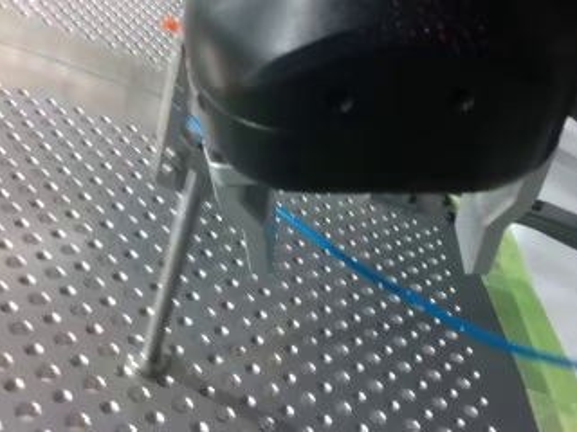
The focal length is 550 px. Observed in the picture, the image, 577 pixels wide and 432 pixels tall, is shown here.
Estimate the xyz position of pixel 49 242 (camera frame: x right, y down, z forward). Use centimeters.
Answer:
(-13.1, 1.5, 31.4)

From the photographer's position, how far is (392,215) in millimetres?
463

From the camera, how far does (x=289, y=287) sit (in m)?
0.34

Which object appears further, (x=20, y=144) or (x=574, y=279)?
(x=574, y=279)

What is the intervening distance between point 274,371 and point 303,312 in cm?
5.1

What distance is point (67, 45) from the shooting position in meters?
0.51

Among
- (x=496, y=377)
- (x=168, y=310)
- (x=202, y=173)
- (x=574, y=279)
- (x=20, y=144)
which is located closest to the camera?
(x=202, y=173)

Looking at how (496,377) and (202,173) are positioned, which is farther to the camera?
(496,377)

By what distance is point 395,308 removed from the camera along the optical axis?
363 millimetres

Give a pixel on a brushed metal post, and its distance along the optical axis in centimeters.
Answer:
(170, 270), 23.4 centimeters

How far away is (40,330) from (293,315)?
0.435 feet

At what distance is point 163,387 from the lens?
0.26 metres

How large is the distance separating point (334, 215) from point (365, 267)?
60mm

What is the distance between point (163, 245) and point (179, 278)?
0.352 feet

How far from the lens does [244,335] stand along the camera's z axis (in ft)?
0.99

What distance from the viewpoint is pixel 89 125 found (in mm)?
420

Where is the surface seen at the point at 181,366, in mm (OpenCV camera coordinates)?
(-53, 75, 274)

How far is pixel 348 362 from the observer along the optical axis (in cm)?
31.1
